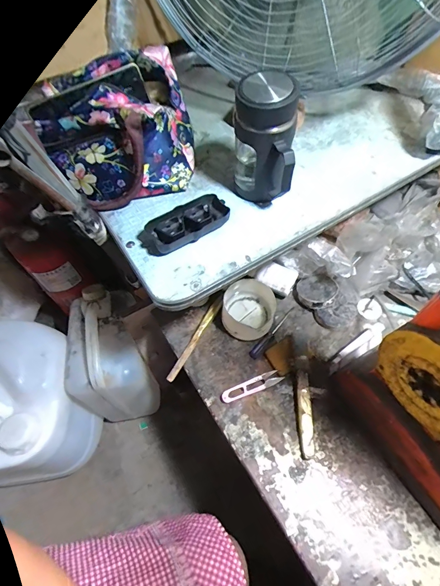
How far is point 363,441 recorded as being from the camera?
0.485 meters

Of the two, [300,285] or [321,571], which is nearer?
[321,571]

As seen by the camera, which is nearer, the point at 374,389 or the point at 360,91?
the point at 374,389

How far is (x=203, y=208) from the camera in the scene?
461mm

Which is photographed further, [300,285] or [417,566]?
[300,285]

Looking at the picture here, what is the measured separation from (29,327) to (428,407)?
697mm

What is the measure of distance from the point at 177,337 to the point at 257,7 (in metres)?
0.612

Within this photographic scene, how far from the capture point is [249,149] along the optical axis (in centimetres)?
46.7

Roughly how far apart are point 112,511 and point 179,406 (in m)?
0.276

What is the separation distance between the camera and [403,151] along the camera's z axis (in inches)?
21.00

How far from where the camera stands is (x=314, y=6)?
1.343 ft

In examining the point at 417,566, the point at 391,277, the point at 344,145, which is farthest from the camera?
the point at 391,277

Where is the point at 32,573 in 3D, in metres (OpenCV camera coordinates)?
(-0.185, 0.277, 0.324)

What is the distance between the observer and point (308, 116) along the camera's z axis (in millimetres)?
593

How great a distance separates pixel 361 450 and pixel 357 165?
17.14 inches

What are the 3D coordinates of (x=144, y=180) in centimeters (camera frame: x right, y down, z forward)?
(-10.4, -15.5, 45.4)

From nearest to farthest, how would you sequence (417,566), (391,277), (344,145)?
1. (417,566)
2. (344,145)
3. (391,277)

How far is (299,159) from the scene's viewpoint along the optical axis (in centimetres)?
54.0

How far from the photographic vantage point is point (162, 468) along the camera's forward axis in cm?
81.9

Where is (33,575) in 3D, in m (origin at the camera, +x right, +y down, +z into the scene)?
(-0.183, 0.278, 0.323)

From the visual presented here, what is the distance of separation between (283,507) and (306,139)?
571mm

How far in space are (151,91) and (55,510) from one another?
35.93 inches

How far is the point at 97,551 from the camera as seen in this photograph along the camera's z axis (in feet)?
1.427
